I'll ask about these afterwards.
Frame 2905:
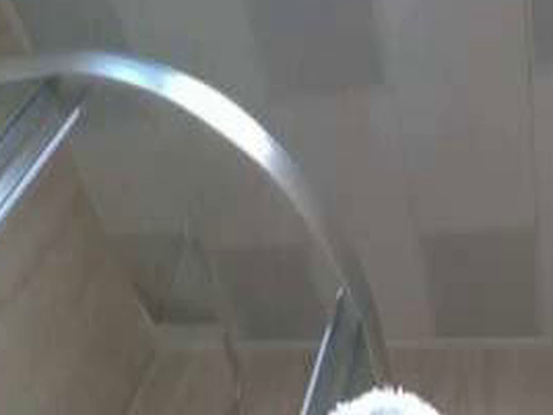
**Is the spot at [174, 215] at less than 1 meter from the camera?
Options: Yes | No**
No

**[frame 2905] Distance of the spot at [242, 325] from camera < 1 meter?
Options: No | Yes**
No

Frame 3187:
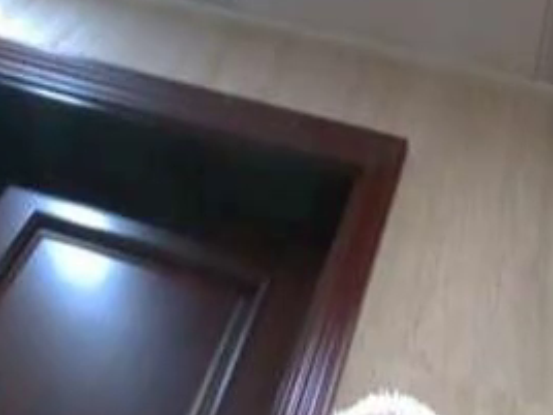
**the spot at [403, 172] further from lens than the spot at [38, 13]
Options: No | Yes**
No

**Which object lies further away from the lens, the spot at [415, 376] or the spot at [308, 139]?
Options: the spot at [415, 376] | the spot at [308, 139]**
the spot at [308, 139]

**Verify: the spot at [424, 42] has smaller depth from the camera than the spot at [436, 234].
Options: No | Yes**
No

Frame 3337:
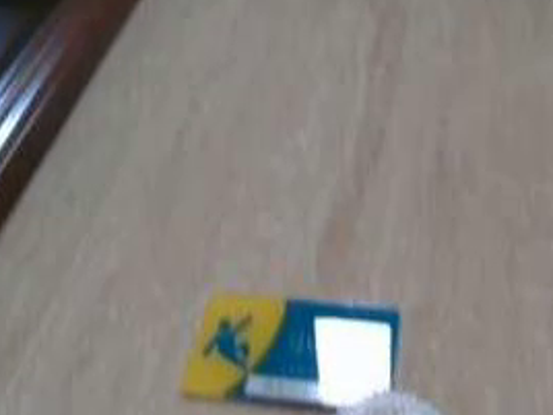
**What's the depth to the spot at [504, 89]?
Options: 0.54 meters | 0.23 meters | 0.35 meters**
0.54 meters

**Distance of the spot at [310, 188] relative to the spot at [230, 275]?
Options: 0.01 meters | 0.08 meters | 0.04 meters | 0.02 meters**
0.08 meters

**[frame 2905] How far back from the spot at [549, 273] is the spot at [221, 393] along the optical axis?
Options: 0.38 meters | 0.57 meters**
0.38 meters

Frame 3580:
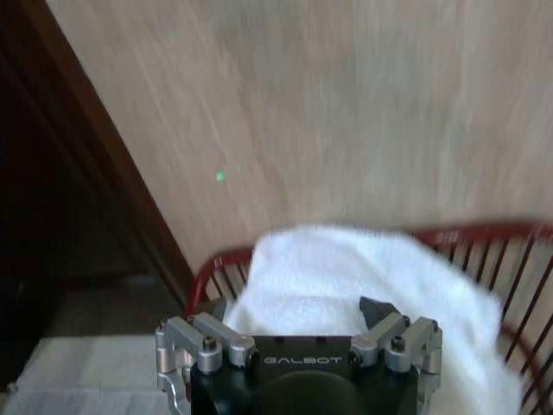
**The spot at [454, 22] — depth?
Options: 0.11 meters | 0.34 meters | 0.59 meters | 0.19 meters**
0.19 meters

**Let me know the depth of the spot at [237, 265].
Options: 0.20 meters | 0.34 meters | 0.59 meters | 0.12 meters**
0.34 meters

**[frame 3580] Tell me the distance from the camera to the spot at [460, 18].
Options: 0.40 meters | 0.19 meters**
0.19 meters

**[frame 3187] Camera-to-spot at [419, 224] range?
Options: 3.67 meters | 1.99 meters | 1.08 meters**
1.08 meters

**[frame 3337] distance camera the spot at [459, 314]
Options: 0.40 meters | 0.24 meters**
0.40 meters

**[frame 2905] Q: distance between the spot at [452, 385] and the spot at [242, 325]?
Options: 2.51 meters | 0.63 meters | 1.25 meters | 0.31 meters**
0.63 meters

